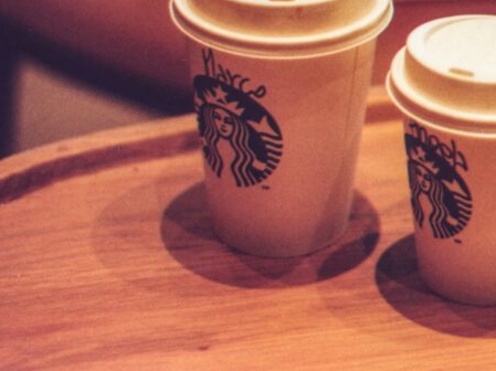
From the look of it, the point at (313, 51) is 643 millimeters from the camera.
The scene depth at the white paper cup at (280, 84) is 651 millimeters.
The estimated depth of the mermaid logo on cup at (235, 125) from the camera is 664 millimeters.
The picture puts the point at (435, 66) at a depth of 630 millimeters.
